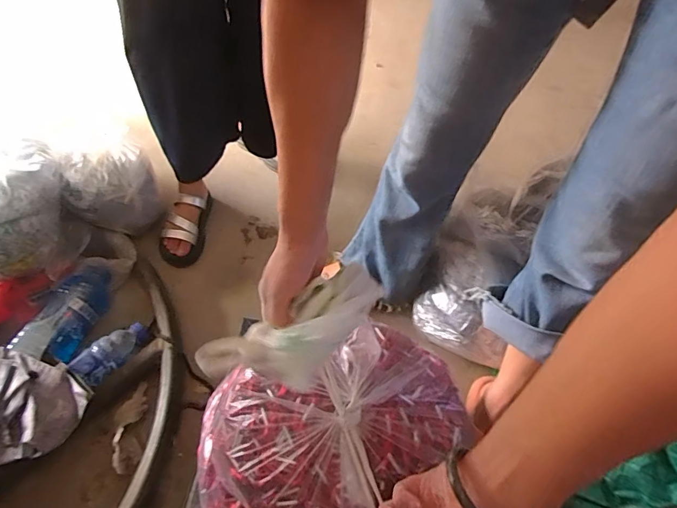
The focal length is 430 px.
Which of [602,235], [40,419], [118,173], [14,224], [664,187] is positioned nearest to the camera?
[664,187]

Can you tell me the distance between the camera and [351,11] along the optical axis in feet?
1.153

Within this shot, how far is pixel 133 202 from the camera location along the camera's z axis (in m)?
0.954

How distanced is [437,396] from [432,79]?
0.390m

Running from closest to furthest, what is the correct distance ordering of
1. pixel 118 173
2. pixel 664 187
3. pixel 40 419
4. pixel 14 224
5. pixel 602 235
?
pixel 664 187, pixel 602 235, pixel 40 419, pixel 14 224, pixel 118 173

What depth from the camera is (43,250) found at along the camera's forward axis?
2.717 feet

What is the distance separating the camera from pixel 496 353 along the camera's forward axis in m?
0.830

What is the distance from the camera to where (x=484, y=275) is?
0.807m

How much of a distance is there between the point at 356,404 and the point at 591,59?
1.377m

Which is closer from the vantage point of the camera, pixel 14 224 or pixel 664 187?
pixel 664 187

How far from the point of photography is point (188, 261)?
1.011m

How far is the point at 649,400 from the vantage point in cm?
23.9

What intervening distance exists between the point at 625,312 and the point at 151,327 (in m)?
0.840

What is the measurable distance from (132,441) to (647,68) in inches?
34.77

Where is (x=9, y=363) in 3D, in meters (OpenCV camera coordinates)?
(-0.595, 0.198, 0.728)

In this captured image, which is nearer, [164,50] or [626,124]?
[626,124]

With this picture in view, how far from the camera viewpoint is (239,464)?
452 mm

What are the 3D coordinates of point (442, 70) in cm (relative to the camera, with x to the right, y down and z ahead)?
(12.4, -22.1, 53.0)

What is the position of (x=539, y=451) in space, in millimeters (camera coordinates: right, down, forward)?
(128, 127, 289)

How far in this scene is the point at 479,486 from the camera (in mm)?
321

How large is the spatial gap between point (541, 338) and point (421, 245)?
246 mm

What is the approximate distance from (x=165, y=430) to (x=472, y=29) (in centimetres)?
77.0

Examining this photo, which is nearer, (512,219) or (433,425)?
(433,425)
